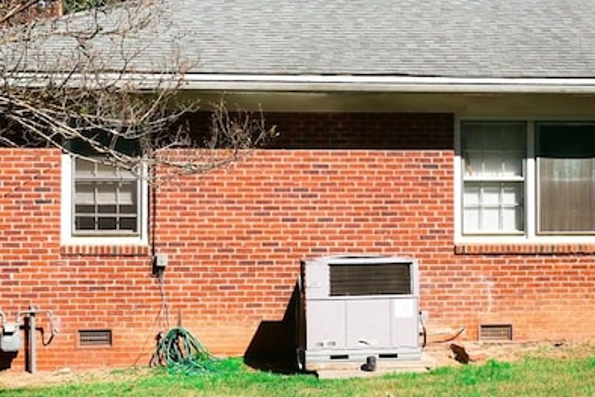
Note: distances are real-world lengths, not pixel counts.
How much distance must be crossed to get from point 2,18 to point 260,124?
6027mm

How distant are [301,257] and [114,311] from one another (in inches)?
79.4

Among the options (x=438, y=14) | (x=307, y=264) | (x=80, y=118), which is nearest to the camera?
(x=80, y=118)

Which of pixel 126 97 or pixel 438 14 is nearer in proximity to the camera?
pixel 126 97

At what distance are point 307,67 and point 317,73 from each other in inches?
7.4

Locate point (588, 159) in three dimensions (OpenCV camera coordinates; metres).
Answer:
(3.19, -0.43, 13.71)

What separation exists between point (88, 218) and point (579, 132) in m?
5.36

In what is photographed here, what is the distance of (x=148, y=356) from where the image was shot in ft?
43.2

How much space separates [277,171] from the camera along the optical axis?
13.3 metres

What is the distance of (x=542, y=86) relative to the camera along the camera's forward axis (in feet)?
42.1

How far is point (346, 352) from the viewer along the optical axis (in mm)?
12269

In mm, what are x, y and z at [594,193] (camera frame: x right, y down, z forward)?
(3259, -48, 13745)

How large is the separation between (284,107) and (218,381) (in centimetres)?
299

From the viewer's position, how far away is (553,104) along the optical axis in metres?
13.4

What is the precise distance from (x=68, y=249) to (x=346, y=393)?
12.0 feet

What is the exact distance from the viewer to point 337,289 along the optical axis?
487 inches

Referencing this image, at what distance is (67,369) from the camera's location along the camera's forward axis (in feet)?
43.2

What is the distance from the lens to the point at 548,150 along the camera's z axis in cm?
1366

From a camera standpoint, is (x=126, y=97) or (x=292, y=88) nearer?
(x=126, y=97)

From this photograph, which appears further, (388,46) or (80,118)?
(388,46)

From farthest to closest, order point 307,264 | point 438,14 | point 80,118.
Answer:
point 438,14
point 307,264
point 80,118

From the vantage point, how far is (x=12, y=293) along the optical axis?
1310cm

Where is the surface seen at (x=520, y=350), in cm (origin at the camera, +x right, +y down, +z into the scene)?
(230, 158, 1301)
